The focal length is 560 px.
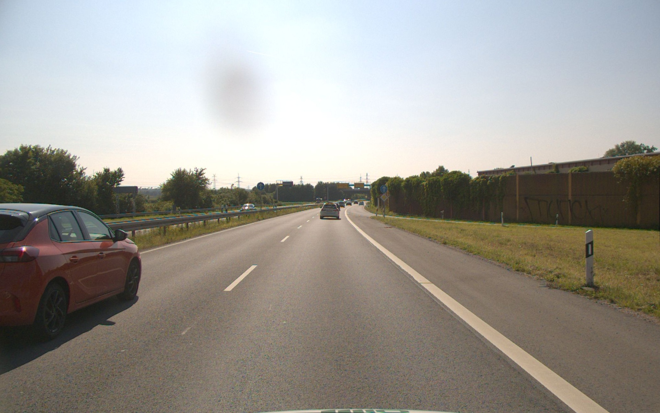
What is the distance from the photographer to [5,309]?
16.6ft

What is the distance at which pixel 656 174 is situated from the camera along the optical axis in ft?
143

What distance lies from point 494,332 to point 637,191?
146 feet

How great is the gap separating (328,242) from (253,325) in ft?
46.5

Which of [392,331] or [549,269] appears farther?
[549,269]

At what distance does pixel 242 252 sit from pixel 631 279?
405 inches

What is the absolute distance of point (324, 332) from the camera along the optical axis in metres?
6.57

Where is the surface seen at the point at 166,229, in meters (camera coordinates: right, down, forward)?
(-7.50, 1.10, 24.68)

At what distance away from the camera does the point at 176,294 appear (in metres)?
9.13

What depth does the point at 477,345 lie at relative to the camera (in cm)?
613

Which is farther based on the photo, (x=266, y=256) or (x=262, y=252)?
(x=262, y=252)

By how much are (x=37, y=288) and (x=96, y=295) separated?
1646 mm

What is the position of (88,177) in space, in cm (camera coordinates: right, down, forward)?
(-3087, -310, 6943)

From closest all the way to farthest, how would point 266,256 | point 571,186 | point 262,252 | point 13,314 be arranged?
point 13,314 < point 266,256 < point 262,252 < point 571,186

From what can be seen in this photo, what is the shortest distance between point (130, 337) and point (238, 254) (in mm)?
9698

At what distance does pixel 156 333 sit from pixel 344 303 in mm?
3120

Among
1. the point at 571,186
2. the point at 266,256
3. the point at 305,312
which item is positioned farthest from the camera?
the point at 571,186

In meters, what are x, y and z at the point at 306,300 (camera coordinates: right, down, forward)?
(-0.45, 1.44, 8.64)

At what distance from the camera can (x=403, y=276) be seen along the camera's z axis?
1158 cm

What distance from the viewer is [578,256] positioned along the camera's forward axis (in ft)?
59.7

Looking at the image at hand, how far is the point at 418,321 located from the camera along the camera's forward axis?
7286 millimetres

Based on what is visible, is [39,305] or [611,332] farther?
[611,332]

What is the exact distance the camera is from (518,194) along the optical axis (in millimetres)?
55173
